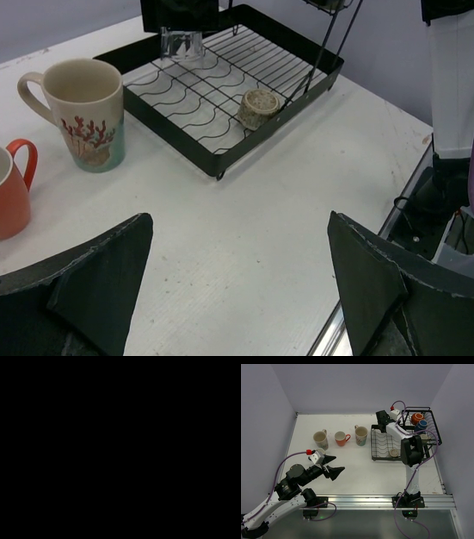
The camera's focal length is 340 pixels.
how far away is the point at (296, 20) from the camera in this shot
33 inches.
Find the distance between the point at (68, 55) and the camera.
26 inches.
Between the point at (296, 215) and the point at (358, 109), which is at greater depth?
The point at (358, 109).
quick check: the point at (351, 296) or the point at (73, 297) closer to cam?
The point at (73, 297).
I'd like the distance from the camera to the point at (168, 186).
20 inches.
Tell me the distance between the point at (73, 297) and the point at (296, 20).
35 inches.
how far the point at (68, 55) from the point at (168, 186)
15 inches.
